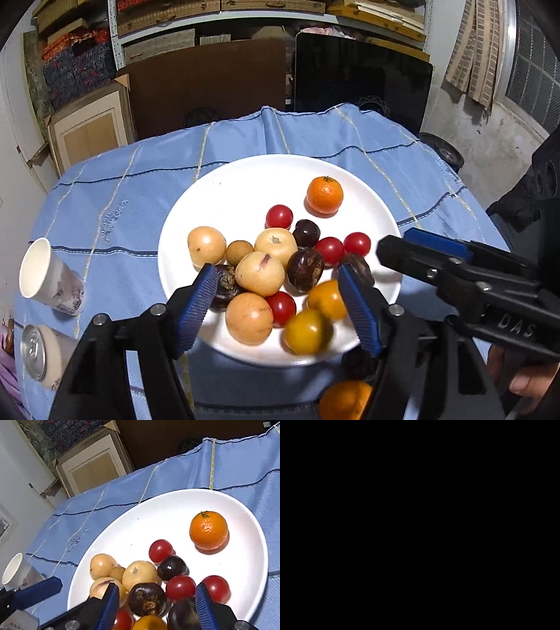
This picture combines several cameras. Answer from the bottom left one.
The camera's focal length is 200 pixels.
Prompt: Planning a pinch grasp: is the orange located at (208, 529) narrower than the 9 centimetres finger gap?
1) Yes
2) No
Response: 1

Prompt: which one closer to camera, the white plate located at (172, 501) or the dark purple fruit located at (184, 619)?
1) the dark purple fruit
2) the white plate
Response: 1

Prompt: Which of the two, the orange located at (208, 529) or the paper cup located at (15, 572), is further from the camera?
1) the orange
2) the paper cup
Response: 2

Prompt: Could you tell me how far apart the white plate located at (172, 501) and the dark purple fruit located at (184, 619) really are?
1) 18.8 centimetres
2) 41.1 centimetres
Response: 1

